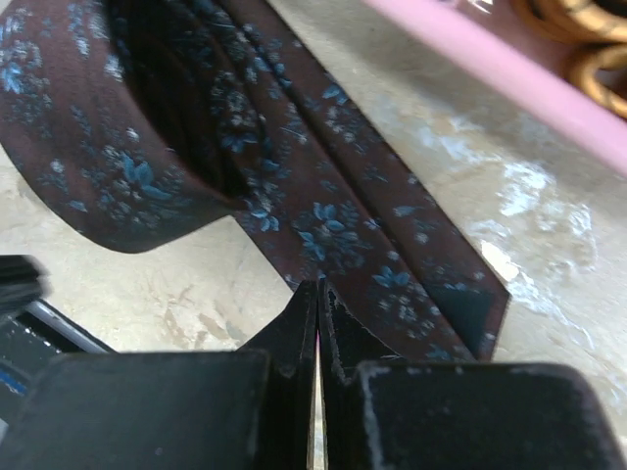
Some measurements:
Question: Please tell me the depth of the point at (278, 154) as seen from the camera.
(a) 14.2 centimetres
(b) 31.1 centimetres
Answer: a

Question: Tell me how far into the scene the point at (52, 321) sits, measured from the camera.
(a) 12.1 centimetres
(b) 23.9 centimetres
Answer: b

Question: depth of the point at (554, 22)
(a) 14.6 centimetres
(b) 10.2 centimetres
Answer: b

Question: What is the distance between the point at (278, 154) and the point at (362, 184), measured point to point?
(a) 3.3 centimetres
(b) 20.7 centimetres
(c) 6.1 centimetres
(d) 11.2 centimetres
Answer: a

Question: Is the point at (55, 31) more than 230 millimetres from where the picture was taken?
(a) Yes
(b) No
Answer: b

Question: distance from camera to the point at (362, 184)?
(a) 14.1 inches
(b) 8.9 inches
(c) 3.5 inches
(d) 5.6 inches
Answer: d

